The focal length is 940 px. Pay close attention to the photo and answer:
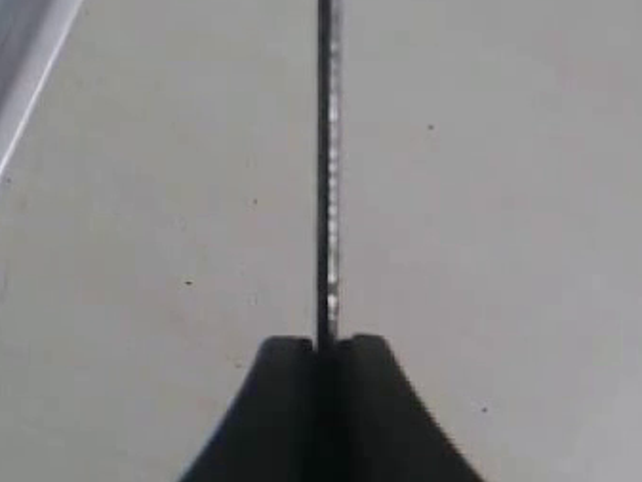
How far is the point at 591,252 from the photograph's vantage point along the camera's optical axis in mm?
268

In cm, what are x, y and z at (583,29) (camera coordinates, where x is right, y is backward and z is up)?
(7.4, -26.0, 5.9)

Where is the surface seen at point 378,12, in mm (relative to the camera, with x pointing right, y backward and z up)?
(15, -248, 62)

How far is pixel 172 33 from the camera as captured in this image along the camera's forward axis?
239mm

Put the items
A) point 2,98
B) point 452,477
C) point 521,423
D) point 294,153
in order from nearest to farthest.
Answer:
point 452,477, point 2,98, point 294,153, point 521,423

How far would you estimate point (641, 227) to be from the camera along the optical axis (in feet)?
0.89

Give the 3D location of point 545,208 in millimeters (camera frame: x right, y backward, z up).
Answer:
(63, -264, 9)

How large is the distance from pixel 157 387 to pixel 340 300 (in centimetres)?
5.3

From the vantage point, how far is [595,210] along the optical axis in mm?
267

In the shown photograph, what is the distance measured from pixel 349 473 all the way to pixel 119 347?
0.554 feet

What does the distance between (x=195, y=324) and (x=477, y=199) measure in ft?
0.28

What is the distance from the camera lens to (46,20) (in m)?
0.23

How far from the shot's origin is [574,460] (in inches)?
10.82

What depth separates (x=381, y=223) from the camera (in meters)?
0.26

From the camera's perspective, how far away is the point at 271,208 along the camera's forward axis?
0.25 metres

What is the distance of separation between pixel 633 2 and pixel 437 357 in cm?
11.4

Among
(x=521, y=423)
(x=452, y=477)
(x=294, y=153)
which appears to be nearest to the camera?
(x=452, y=477)

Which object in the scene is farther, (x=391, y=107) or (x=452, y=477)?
(x=391, y=107)

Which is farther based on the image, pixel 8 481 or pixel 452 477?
pixel 8 481

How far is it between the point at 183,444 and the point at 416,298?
0.239 feet

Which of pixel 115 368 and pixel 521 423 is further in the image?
pixel 521 423

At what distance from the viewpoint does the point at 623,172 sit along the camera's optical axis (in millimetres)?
267

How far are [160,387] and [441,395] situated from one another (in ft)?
0.25
